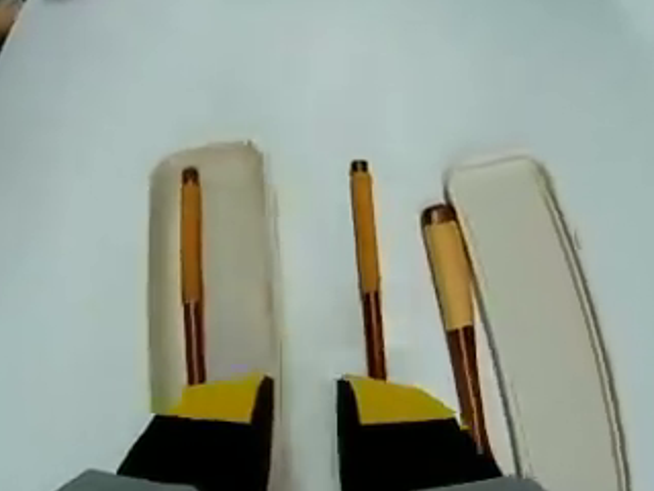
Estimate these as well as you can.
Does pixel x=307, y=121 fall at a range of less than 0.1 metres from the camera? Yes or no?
No.
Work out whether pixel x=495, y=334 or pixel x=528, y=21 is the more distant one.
Pixel x=528, y=21.
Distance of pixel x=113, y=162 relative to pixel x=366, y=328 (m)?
Roughly 0.148 metres.
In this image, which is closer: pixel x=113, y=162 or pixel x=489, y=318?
Pixel x=489, y=318.
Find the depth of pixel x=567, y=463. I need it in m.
Roughly 0.152 metres.
